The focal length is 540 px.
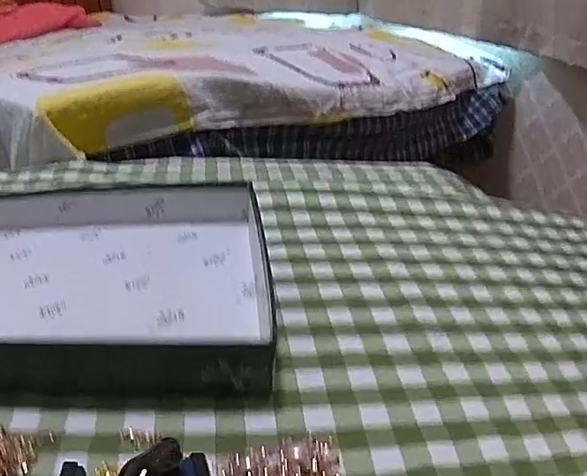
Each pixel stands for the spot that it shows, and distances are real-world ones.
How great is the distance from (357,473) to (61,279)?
0.788 feet

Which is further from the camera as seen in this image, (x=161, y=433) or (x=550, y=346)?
(x=550, y=346)

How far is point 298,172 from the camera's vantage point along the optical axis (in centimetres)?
63.0

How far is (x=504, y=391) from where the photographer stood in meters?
0.284

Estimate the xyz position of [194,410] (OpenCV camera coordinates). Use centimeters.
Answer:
(-4.7, 8.3, 25.0)

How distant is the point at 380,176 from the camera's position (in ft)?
2.108

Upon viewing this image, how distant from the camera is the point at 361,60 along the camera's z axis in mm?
1254

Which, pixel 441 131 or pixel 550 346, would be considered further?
pixel 441 131

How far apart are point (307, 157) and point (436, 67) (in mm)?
622

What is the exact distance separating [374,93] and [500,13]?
2.344ft

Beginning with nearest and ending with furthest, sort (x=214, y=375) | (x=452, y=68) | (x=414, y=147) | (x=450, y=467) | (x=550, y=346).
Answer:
(x=450, y=467) → (x=214, y=375) → (x=550, y=346) → (x=414, y=147) → (x=452, y=68)

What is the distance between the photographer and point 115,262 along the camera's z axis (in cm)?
37.4

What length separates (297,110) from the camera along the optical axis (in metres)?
0.931

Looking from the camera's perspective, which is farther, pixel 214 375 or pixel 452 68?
pixel 452 68

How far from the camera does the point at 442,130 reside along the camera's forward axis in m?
1.375

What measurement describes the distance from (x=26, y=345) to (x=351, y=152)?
0.936 meters

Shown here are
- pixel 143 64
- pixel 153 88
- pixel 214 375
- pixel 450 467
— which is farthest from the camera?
pixel 143 64

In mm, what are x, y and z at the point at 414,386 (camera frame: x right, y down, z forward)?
(68, 76, 282)

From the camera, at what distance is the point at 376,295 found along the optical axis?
1.187 feet

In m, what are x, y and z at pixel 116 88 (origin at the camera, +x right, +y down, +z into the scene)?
(-0.223, -0.206, 0.679)

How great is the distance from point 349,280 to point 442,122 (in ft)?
3.648

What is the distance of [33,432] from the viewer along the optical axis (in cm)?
22.3

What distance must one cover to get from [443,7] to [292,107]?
97.4cm
